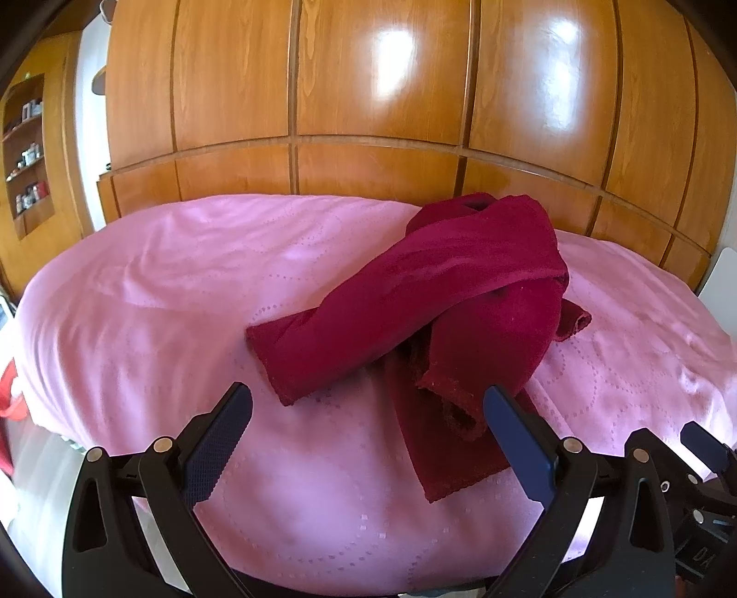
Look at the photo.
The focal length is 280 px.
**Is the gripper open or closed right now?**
The gripper is open, with its two fingers spread apart.

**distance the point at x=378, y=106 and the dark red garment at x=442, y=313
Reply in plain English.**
Estimated: 52.7 cm.

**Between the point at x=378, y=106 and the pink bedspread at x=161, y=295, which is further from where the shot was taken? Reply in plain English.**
The more distant is the point at x=378, y=106.

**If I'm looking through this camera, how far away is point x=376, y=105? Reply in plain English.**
50.2 cm.

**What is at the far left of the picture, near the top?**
It is a wooden unit with open shelves holding some small items.

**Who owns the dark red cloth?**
I can't tell from the photo who owns it.

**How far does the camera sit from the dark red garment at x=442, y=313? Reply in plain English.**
Its depth is about 23.2 cm.

